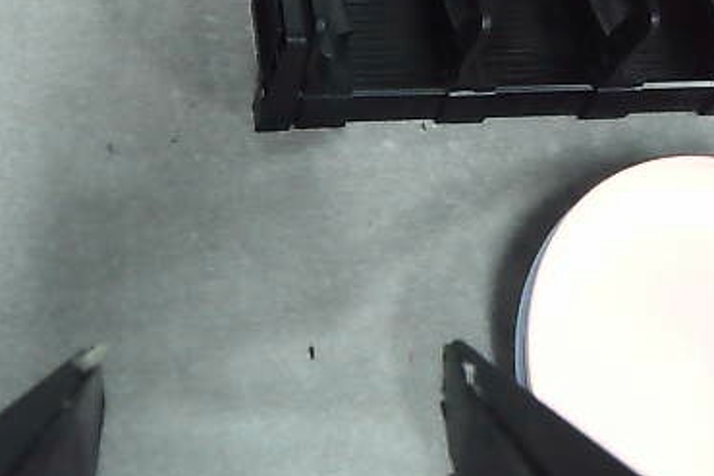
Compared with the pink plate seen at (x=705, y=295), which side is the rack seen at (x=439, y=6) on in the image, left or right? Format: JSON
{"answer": "left"}
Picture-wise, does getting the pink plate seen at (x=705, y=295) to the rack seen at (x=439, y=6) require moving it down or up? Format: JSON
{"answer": "up"}
